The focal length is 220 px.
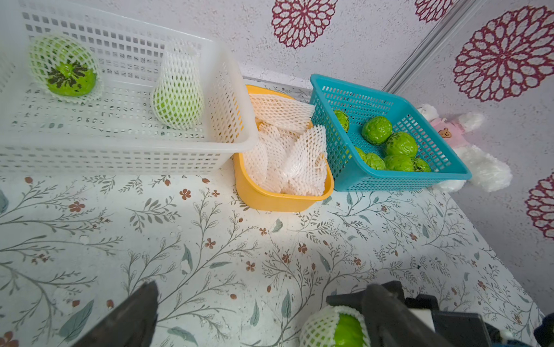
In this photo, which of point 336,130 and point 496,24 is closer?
point 336,130

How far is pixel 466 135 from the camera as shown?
658 mm

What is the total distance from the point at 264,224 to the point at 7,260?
0.929 ft

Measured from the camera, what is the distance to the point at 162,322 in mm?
224

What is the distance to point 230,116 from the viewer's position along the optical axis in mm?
342

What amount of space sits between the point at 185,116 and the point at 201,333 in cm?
27.3

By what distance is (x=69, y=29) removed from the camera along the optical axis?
31.0 cm

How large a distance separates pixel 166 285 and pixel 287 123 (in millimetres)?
310

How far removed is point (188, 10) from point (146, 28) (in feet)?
0.473

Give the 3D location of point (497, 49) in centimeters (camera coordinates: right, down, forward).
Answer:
(56.6, -29.8, 59.6)

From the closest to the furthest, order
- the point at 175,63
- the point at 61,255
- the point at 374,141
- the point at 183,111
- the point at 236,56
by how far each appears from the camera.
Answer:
the point at 61,255 → the point at 175,63 → the point at 183,111 → the point at 236,56 → the point at 374,141

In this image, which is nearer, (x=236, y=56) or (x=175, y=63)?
(x=175, y=63)

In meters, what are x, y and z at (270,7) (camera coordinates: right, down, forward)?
(-0.016, -0.357, 0.496)

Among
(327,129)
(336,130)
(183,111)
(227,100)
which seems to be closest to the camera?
(183,111)

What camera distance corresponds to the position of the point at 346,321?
8.44 inches

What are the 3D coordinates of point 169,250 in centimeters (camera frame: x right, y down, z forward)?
(-13.4, 8.9, 26.4)

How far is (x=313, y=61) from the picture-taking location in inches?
25.48

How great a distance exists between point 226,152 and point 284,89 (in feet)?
1.331

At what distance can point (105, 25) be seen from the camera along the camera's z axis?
326 millimetres

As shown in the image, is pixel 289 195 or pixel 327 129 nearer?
pixel 289 195

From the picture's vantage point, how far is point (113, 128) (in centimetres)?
32.2

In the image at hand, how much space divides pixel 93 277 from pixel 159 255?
2.54 inches

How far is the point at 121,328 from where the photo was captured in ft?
0.216
